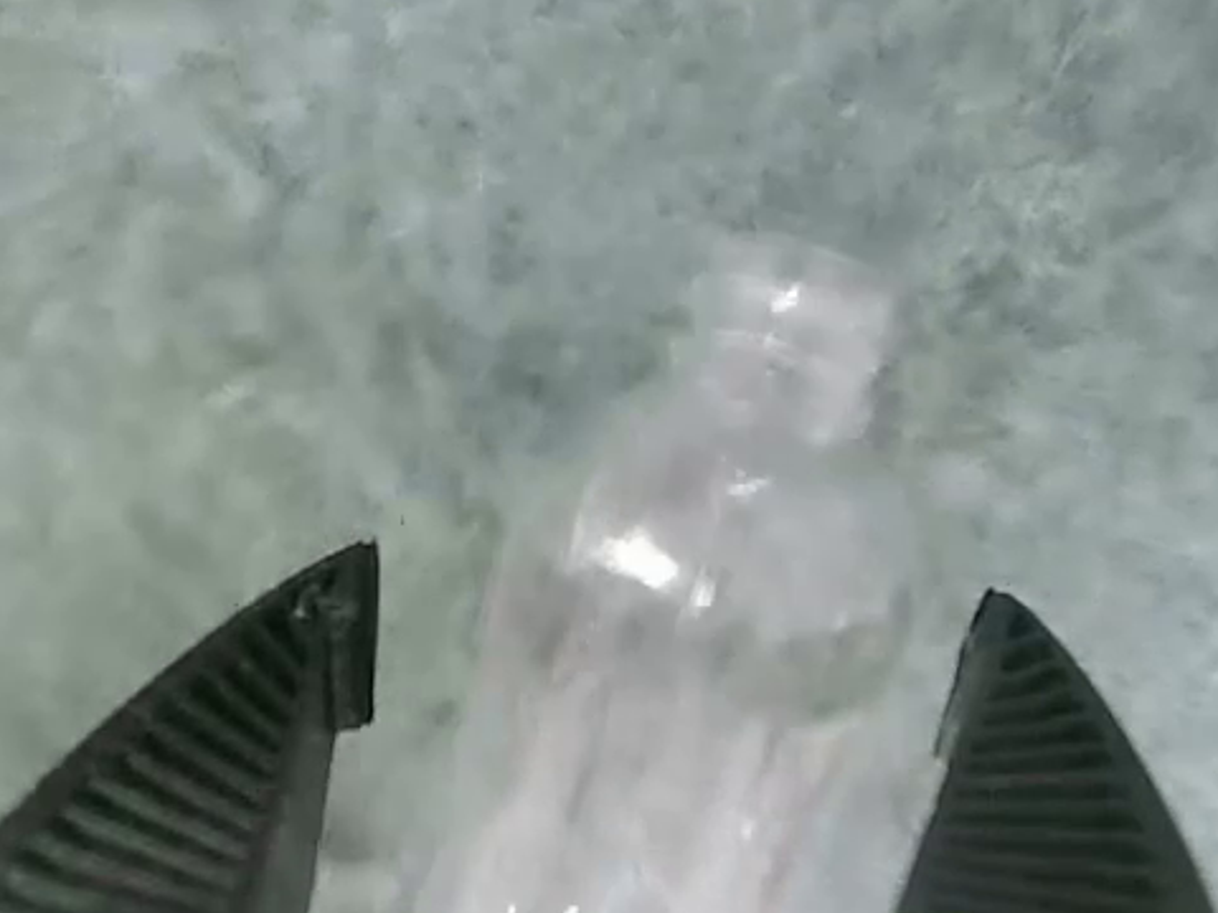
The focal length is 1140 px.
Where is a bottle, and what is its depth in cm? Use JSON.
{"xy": [694, 632], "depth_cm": 14.2}
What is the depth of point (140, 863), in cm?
8.7
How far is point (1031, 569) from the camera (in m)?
0.15
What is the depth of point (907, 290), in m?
0.14
